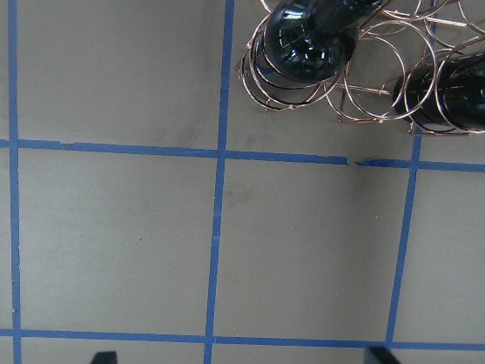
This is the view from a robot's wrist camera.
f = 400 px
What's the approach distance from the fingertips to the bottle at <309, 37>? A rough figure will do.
0.14 m
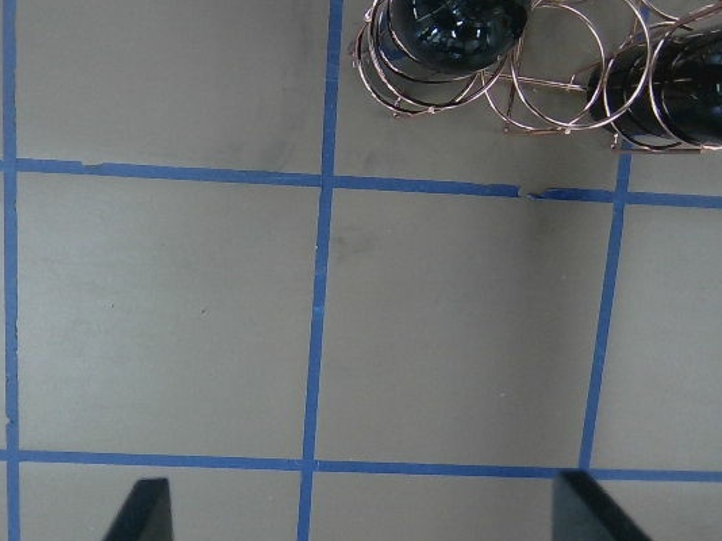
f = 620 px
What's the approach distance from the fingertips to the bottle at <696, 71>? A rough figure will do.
0.20 m
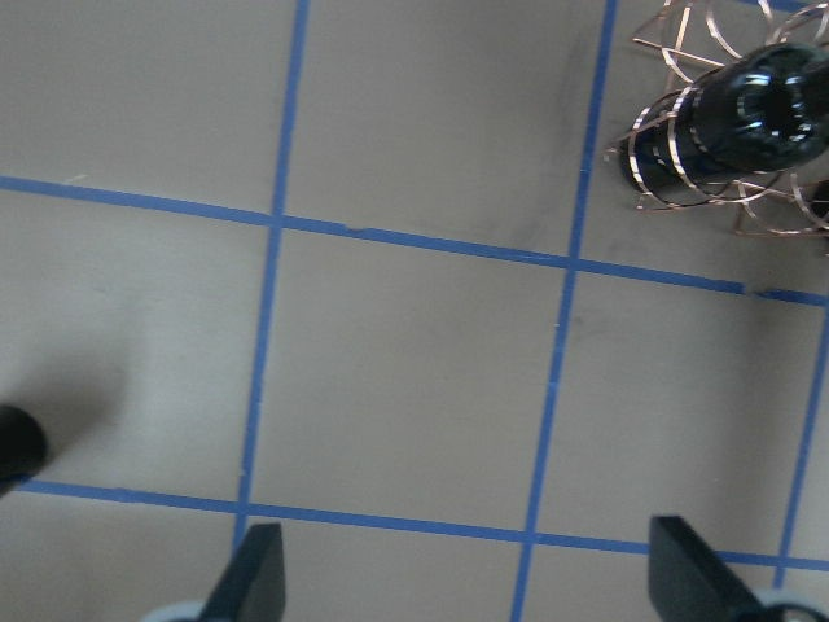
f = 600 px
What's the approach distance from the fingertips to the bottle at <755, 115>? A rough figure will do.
0.18 m
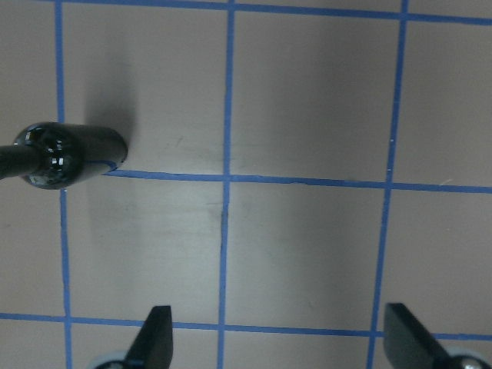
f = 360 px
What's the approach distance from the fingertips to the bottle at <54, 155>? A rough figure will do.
0.20 m
